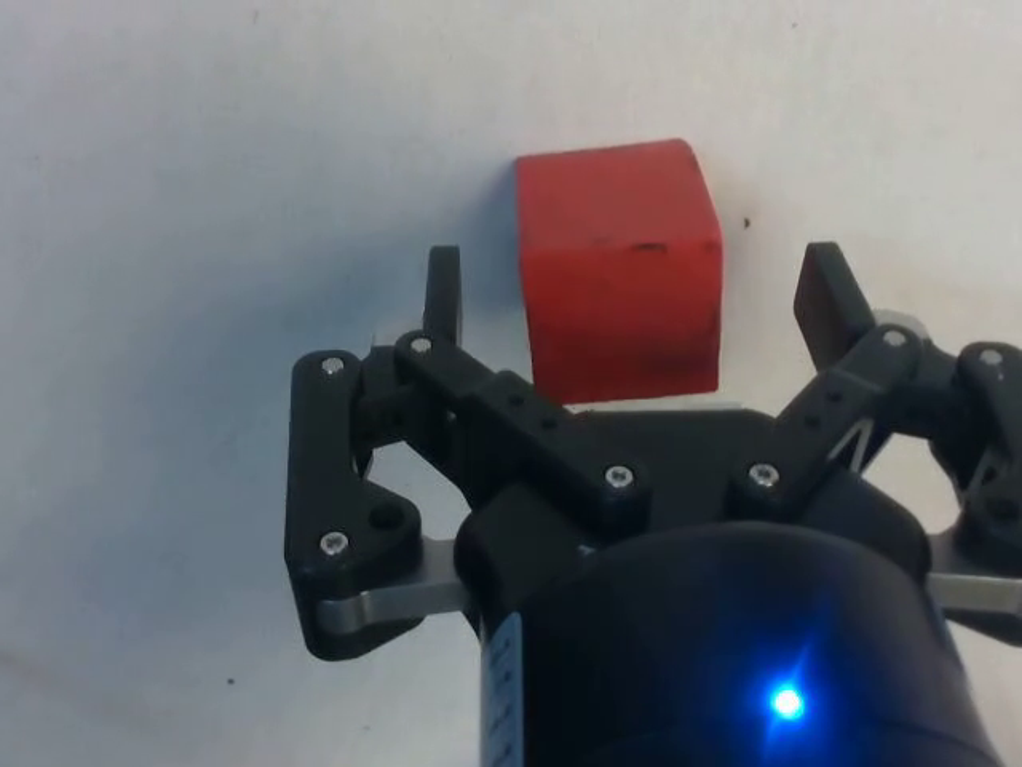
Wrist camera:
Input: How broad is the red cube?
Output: About 0.048m.
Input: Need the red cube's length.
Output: About 0.068m, I think.
